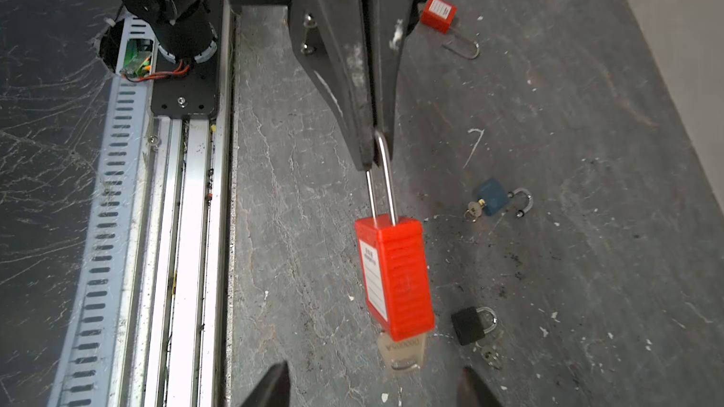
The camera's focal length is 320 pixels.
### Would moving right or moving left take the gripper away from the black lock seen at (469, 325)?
left

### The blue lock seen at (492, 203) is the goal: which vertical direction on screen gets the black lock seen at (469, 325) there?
up

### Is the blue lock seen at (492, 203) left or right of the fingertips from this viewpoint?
right

